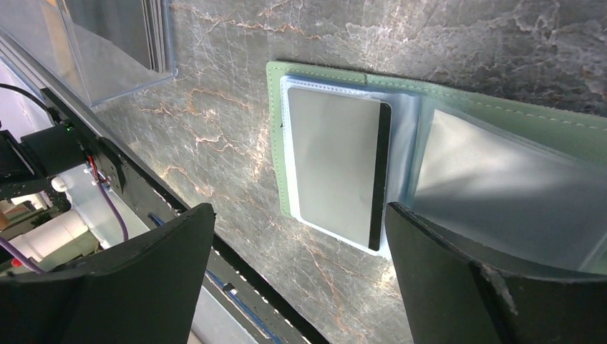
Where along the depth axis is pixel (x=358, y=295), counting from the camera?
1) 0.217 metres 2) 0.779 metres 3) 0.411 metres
1) 0.217 metres
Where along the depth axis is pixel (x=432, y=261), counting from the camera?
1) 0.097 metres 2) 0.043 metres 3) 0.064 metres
1) 0.097 metres
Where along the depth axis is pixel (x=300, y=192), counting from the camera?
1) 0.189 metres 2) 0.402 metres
1) 0.189 metres
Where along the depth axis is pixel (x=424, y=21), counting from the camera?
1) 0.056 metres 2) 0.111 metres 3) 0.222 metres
2) 0.111 metres
